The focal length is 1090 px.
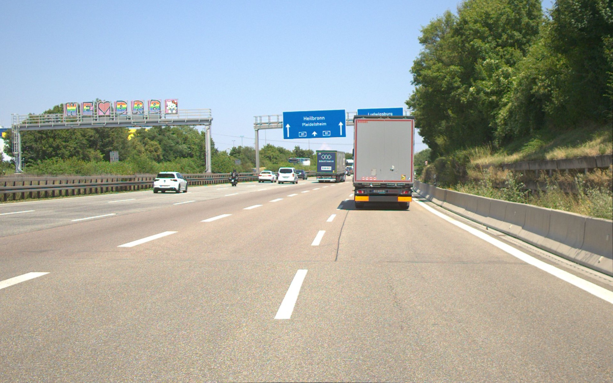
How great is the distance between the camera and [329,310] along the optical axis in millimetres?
12562

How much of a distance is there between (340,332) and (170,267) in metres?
7.59

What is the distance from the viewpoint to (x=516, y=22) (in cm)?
5643

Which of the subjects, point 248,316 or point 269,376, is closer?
point 269,376

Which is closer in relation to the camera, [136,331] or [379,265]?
[136,331]

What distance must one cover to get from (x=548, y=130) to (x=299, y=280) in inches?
1205

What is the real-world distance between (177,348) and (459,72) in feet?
163

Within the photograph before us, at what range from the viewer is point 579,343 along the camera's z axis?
10257 mm

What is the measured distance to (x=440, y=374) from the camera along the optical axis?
865cm

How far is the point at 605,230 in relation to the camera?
18672 millimetres

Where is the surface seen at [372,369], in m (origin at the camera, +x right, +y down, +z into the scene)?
(0.54, 1.45, 8.79)

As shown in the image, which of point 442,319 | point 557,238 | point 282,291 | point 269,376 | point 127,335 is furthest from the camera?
point 557,238

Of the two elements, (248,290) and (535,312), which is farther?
(248,290)

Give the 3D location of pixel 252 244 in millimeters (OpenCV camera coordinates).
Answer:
(-1150, 1230, 23932)

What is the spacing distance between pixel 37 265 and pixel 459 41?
43.5 m

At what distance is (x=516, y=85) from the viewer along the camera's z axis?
5241cm

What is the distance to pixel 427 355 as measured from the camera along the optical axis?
955 cm

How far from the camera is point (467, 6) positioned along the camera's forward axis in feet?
216

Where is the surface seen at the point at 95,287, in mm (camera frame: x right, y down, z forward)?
(-2822, 1342, 14768)

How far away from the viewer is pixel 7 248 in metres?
21.7

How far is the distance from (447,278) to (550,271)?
2.33m

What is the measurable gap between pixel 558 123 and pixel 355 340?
33782mm

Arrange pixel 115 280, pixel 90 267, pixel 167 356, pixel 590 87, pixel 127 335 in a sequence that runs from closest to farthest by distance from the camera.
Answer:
pixel 167 356, pixel 127 335, pixel 115 280, pixel 90 267, pixel 590 87
